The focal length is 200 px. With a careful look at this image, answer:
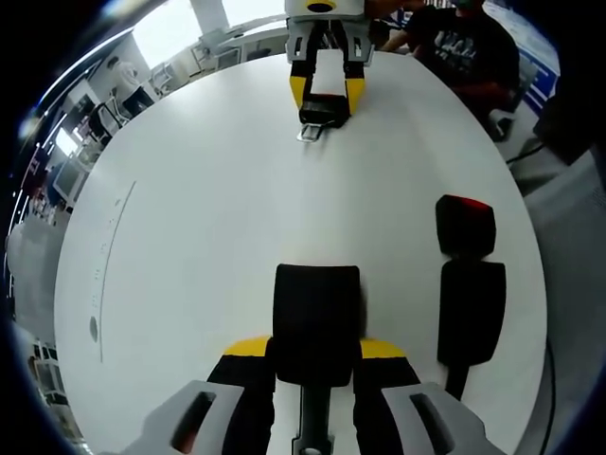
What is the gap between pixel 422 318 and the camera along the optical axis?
12.6 cm

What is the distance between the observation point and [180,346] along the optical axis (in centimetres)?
13.5

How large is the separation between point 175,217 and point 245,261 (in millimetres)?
109

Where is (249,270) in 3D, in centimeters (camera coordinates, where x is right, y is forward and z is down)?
(-5.1, 15.4, 2.3)

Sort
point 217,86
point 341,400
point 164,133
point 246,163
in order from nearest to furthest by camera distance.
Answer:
point 341,400 → point 246,163 → point 164,133 → point 217,86

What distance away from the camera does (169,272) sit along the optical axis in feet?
0.528

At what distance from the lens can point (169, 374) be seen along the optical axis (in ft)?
0.407

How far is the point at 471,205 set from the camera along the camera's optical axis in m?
0.119

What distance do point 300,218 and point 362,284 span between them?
0.072 metres

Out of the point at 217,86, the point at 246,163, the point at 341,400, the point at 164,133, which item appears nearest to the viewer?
the point at 341,400

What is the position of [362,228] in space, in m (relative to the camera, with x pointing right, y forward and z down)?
(0.039, 0.156, -0.010)

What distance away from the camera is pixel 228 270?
15.5cm

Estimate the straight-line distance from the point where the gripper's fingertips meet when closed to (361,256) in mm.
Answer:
66

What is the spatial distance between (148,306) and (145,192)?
0.548 ft

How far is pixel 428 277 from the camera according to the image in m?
0.136

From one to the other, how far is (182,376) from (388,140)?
1.038 ft

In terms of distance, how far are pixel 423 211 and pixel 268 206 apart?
137 millimetres

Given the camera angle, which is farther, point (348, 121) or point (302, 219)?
point (348, 121)

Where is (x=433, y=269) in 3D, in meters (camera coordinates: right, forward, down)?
(0.095, 0.137, 0.022)

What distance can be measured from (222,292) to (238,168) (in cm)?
12.9

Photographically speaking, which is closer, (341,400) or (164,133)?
(341,400)

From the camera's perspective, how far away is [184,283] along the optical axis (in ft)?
0.509

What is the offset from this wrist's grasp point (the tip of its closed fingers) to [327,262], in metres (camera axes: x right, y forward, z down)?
(0.007, 0.034, -0.043)

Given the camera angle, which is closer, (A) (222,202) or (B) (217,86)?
(A) (222,202)

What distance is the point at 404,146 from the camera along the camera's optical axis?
0.603 ft

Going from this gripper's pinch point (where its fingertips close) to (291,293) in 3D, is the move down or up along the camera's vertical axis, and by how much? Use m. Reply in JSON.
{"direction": "up", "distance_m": 0.031}

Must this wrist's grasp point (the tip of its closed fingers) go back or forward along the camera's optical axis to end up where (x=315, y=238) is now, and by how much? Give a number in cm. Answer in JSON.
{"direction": "forward", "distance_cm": 4.2}
